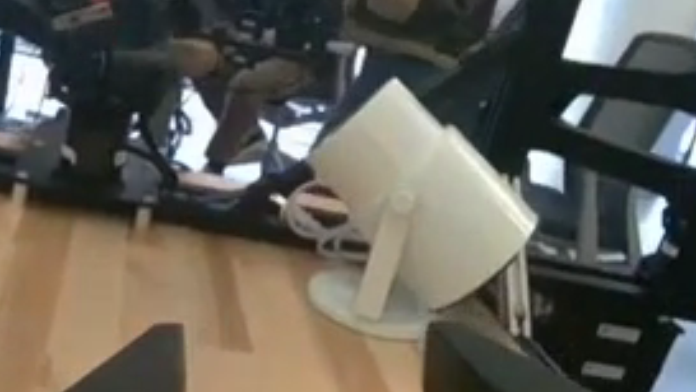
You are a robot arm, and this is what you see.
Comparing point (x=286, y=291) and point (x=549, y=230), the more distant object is point (x=549, y=230).
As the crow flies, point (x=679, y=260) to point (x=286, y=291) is 0.427 meters.
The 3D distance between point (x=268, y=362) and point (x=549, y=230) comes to 1.985 meters.
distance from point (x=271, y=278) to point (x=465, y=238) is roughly 0.167 meters
